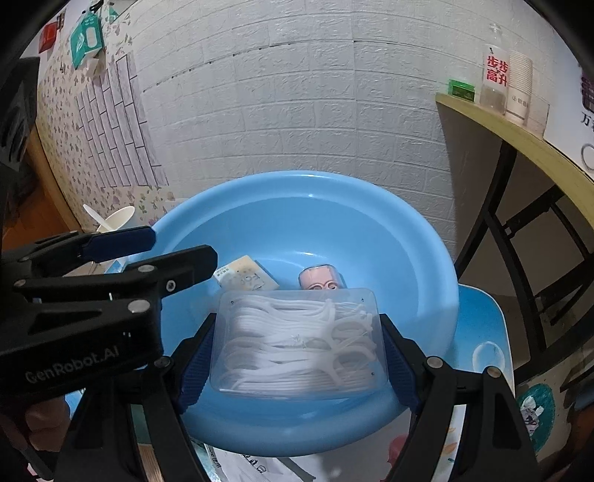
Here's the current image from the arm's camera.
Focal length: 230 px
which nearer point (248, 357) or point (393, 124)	point (248, 357)
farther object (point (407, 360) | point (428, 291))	point (428, 291)
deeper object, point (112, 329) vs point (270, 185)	point (270, 185)
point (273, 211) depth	0.25 meters
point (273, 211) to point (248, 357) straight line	0.19 meters
